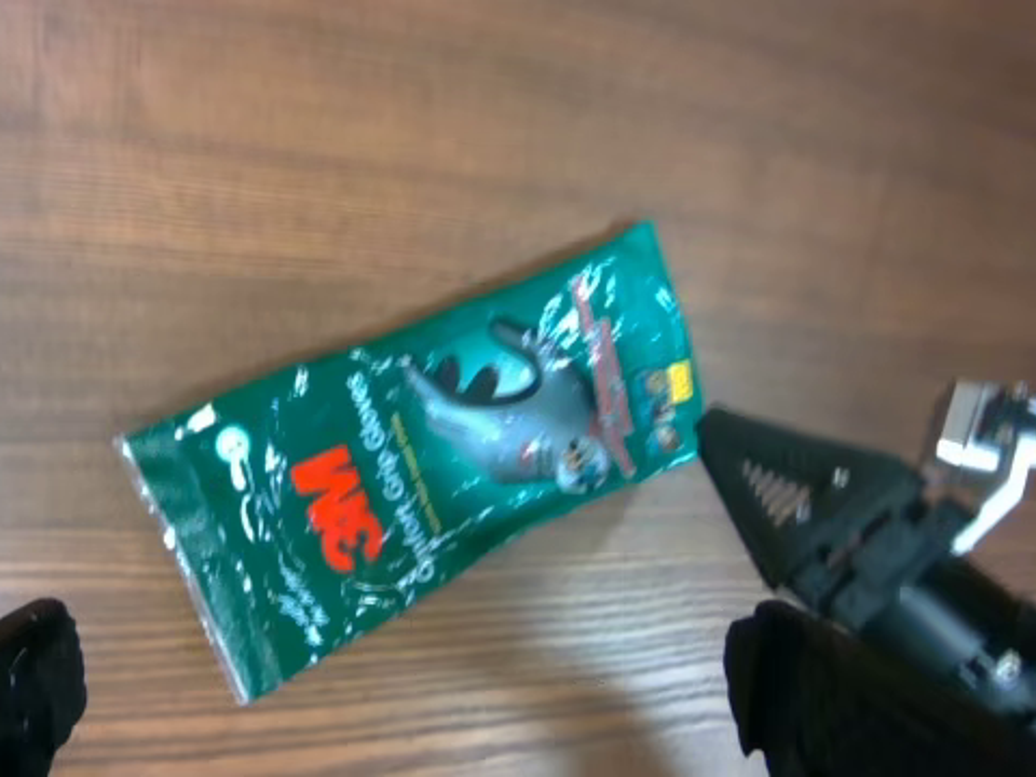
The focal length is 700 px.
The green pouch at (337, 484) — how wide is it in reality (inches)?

It's about 4.9 inches across.

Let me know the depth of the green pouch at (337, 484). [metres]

It's about 0.334 metres away.

